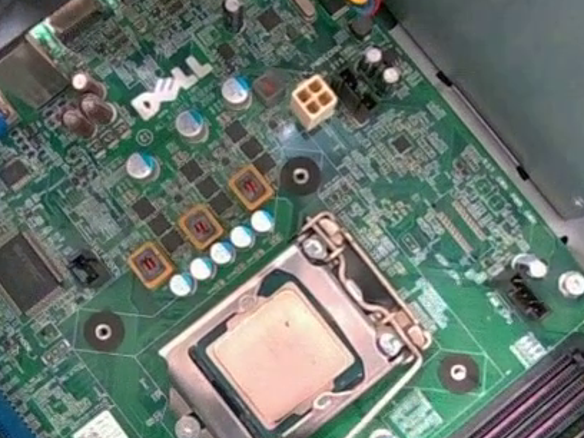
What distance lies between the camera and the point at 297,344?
16.3cm

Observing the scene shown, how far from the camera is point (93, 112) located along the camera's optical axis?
163 millimetres

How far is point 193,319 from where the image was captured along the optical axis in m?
0.167

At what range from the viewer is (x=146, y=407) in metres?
0.165

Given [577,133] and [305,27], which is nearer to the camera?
[577,133]

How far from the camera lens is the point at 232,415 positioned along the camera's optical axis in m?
0.160

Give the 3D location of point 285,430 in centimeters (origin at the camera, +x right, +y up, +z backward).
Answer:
(-0.2, -6.1, -16.1)

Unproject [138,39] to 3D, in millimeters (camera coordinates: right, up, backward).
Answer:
(-48, 56, -178)

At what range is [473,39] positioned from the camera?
164 millimetres

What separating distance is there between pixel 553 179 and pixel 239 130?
0.097 meters

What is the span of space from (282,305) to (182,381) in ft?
0.120

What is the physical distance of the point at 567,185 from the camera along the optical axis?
0.562 ft

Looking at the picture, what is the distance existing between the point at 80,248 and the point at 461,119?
12.6 cm

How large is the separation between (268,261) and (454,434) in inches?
2.98

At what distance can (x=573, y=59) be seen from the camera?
0.136 meters

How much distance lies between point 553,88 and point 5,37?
0.132m

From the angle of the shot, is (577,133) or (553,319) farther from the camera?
(553,319)

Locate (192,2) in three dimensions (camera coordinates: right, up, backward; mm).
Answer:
(-31, 68, -180)

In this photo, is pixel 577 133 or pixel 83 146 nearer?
pixel 577 133

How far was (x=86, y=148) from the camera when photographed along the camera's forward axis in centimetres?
17.3
